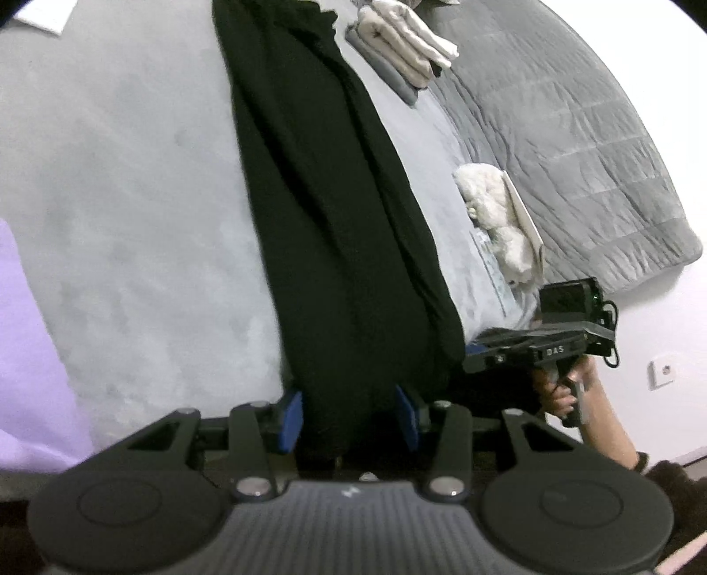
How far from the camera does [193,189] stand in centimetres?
12.8

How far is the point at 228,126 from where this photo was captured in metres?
0.159

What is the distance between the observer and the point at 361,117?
11.47 inches

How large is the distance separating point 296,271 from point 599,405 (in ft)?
1.346

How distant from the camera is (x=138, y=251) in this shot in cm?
10.0

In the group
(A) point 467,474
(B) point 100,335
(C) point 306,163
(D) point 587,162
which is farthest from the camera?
(D) point 587,162

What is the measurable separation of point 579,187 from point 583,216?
0.084 meters

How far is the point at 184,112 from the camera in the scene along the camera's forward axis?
134 mm

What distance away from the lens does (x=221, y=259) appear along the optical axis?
0.432ft

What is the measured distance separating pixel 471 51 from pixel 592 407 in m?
1.093

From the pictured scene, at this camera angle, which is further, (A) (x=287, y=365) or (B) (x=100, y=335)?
(A) (x=287, y=365)

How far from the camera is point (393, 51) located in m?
0.467

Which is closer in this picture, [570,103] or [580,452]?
[580,452]

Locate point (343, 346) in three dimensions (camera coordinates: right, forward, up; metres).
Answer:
(-0.004, 0.171, -0.018)

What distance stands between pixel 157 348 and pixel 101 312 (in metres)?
0.024

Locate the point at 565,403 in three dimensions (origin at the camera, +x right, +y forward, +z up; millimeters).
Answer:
(240, 304, -103)

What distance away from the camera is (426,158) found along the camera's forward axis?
18.78 inches

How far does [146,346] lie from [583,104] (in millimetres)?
1143

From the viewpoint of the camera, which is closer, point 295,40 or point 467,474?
point 467,474

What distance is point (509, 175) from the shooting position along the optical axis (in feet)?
2.507

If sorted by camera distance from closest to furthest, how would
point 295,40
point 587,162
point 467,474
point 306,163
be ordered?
1. point 467,474
2. point 306,163
3. point 295,40
4. point 587,162

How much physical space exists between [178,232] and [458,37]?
4.019ft

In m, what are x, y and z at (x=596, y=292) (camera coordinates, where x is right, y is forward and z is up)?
(0.257, 0.276, 0.020)
